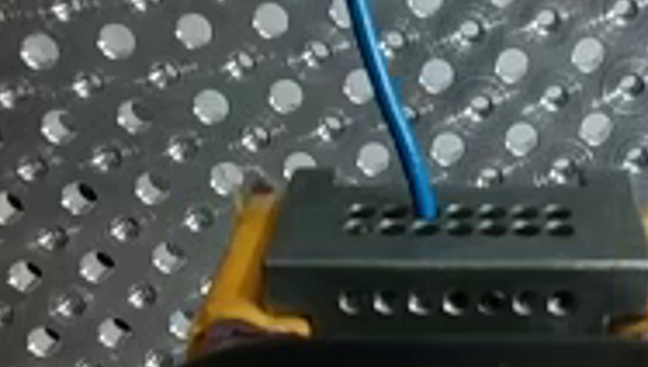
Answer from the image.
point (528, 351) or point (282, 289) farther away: point (282, 289)
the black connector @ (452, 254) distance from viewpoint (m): 0.115
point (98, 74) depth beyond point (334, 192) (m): 0.152
